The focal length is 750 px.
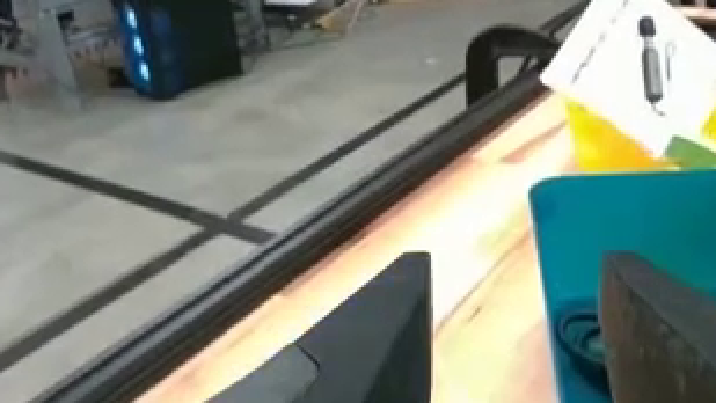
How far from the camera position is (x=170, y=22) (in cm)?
325.1

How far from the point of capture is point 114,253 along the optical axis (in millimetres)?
2182

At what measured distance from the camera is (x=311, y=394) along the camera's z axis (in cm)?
6.7

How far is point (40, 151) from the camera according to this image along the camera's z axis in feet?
9.77

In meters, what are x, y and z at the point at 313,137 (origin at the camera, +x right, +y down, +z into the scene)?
(-0.149, -0.233, 2.745)

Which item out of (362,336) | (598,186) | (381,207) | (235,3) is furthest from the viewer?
(235,3)

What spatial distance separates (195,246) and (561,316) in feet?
6.10

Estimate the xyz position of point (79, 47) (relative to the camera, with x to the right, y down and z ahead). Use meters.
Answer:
(-1.197, -0.678, 3.411)

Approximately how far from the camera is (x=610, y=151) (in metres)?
0.47

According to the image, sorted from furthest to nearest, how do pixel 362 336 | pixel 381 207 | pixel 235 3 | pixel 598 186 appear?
pixel 235 3 → pixel 381 207 → pixel 598 186 → pixel 362 336

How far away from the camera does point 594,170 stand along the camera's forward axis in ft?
1.67

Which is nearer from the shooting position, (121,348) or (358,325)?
(358,325)

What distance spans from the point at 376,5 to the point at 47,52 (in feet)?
6.24

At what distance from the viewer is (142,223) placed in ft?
7.61

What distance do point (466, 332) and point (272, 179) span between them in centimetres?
210.8

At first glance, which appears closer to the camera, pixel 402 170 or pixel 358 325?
pixel 358 325

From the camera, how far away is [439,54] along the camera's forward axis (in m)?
3.46

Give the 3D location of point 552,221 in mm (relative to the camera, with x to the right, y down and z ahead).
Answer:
(97, 10, 364)

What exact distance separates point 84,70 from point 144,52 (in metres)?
0.73

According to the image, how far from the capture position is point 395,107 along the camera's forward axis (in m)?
2.91

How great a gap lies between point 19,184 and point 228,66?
109.3cm

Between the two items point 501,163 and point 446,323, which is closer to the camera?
point 446,323

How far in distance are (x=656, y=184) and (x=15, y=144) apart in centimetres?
307.7
